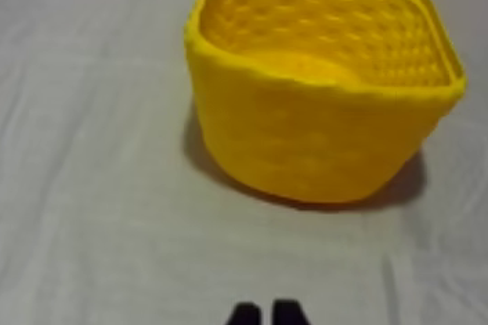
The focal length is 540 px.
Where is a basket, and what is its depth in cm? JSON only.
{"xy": [373, 68], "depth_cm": 46.9}
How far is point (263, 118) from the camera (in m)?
0.31
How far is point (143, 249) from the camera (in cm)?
31.9
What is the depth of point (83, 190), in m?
0.34
